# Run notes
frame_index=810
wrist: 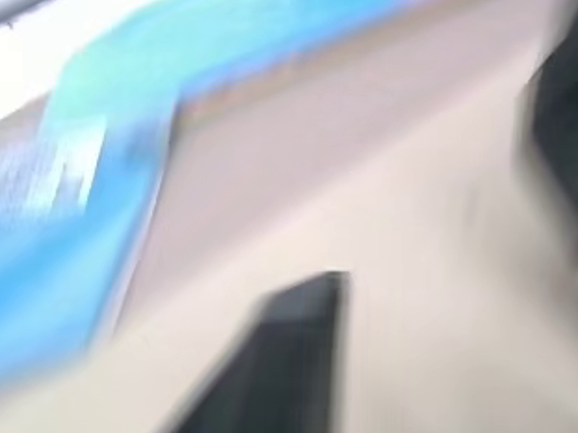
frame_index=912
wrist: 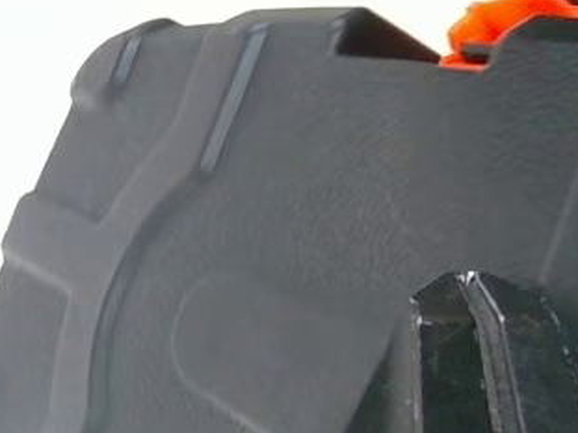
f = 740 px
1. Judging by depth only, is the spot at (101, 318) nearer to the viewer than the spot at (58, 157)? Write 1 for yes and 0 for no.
1
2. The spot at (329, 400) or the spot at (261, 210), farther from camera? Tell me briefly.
Probably the spot at (261, 210).
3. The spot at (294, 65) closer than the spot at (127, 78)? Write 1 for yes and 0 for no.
1
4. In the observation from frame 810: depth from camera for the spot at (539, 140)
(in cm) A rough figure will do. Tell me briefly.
15 centimeters.
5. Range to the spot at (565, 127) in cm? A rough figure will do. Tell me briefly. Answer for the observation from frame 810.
That's 14 centimeters.
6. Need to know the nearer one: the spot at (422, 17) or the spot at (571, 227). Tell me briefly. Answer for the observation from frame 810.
Pretty sure it's the spot at (571, 227).
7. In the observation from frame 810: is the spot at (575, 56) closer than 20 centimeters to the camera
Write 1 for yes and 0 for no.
1
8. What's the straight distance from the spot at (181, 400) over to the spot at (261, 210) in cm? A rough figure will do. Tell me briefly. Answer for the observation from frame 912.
Approximately 4 centimeters.
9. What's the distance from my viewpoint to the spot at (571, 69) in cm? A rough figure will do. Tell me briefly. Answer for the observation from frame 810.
Around 14 centimeters.
